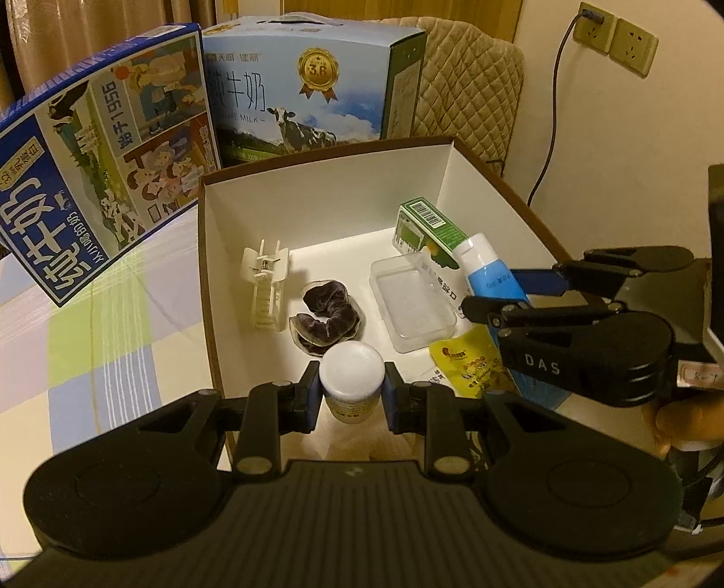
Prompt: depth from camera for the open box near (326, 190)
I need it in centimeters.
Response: 30.5 centimetres

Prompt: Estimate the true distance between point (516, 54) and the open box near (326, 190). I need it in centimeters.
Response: 56.7 centimetres

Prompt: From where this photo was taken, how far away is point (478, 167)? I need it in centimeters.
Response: 28.8 centimetres

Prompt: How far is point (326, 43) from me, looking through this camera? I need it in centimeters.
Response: 25.6 centimetres

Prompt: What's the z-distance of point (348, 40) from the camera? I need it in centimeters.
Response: 24.7 centimetres

